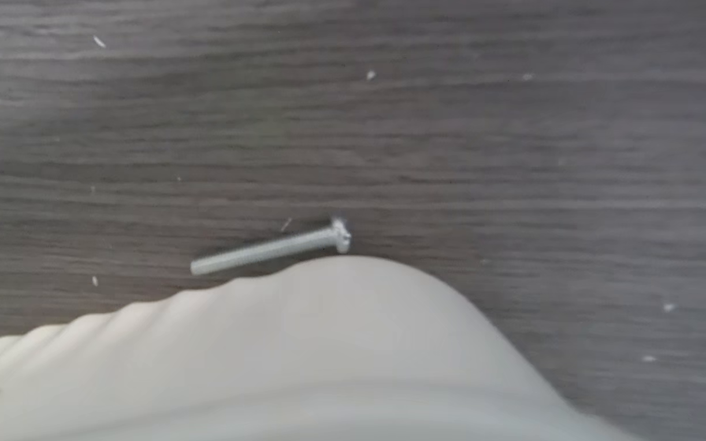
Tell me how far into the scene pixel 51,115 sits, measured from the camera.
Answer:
I'd estimate 88 mm.
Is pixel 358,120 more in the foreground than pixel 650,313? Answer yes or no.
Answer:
yes
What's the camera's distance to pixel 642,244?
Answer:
114 mm, roughly.
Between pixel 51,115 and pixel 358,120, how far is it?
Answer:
Around 81 mm.
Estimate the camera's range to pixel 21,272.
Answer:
Pixel 21,272 sits about 100 mm away.
